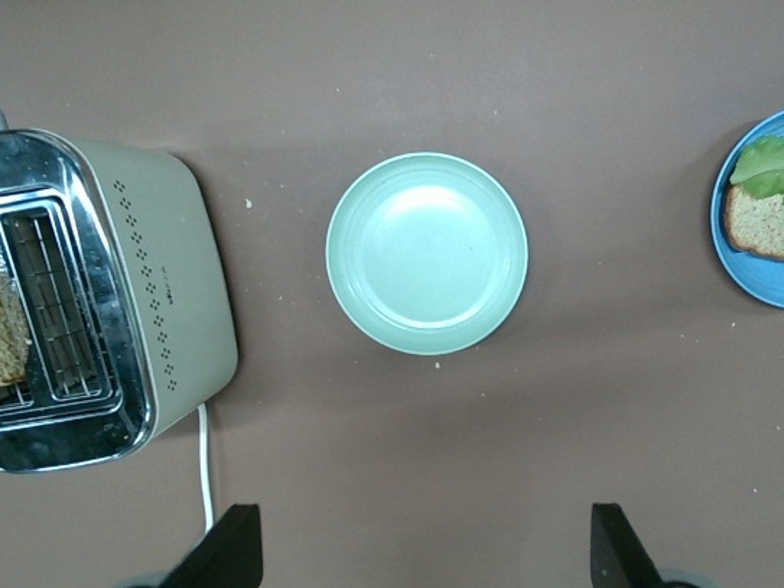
Question: Estimate how much forward motion is left before the fingertips come level with the toaster.
A: 54 mm
B: 497 mm
C: 237 mm
D: 113 mm
Answer: C

Question: in gripper frame, up/down to the toaster?
A: 77 mm down
B: 77 mm up
Answer: B

Question: I need to center on the toaster. Shift left or right?
A: right
B: left
Answer: B

